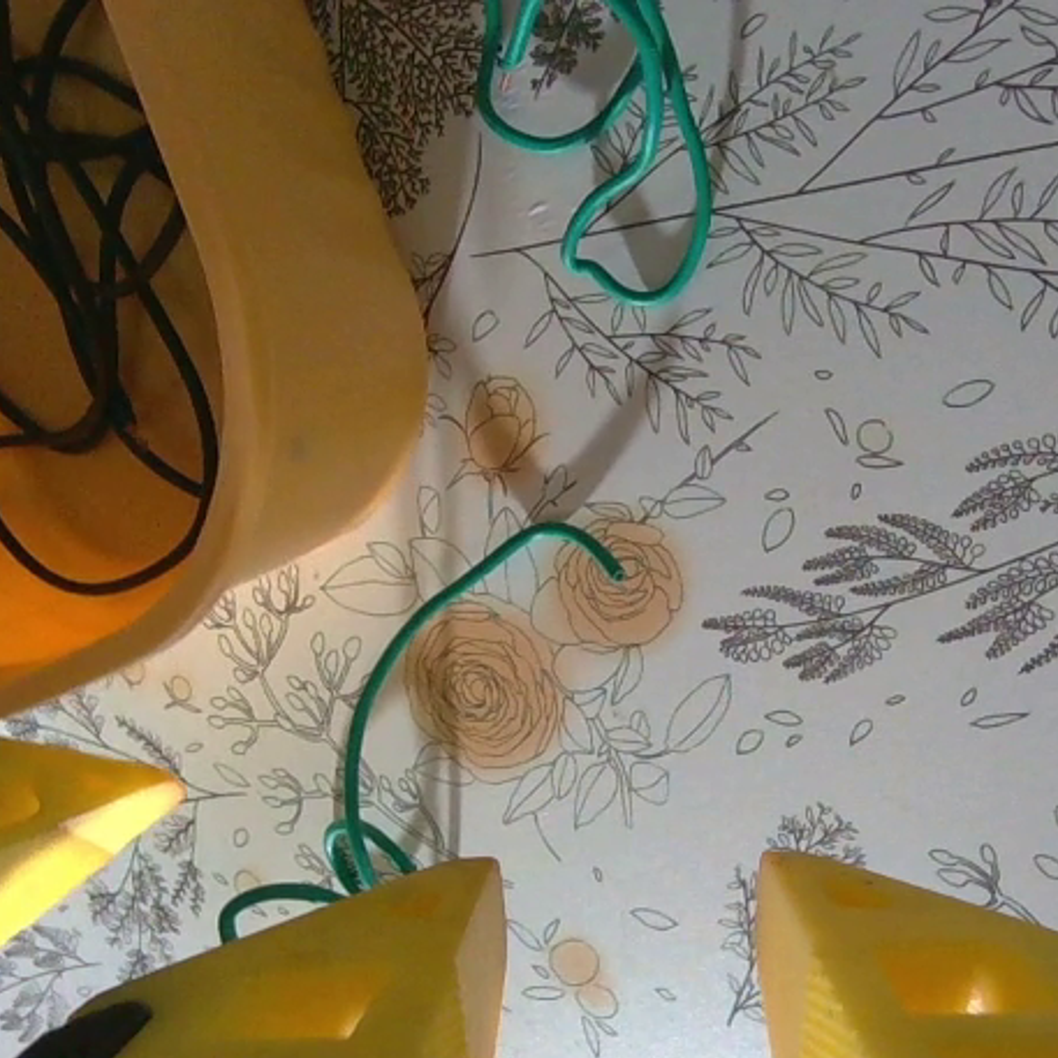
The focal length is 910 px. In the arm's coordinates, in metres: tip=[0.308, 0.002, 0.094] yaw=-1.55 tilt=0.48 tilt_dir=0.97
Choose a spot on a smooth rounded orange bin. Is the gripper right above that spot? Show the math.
Smooth rounded orange bin: at (285, 290)
Going straight down, the gripper lands at: (799, 676)
Error right in the image ~ -0.065 m
Error up in the image ~ 0.068 m
Image right, in the arm's axes = (cos(yaw), sin(yaw)) = (cos(-1.55), sin(-1.55)) = (0.021, -1.000)
Image up, in the arm's axes = (-sin(yaw), cos(yaw)) = (1.000, 0.021)
Move = error right * image right + error up * image up = -0.065 * (0.021, -1.000) + 0.068 * (1.000, 0.021) = (0.067, 0.066) m
New position = tip + move = (0.308, 0.002) + (0.067, 0.066) = (0.375, 0.068) m
Length of the move = sqrt(0.067**2 + 0.066**2) = 0.094 m
Lined up (within 0.02 m)? 0.094 >= 0.02, so no
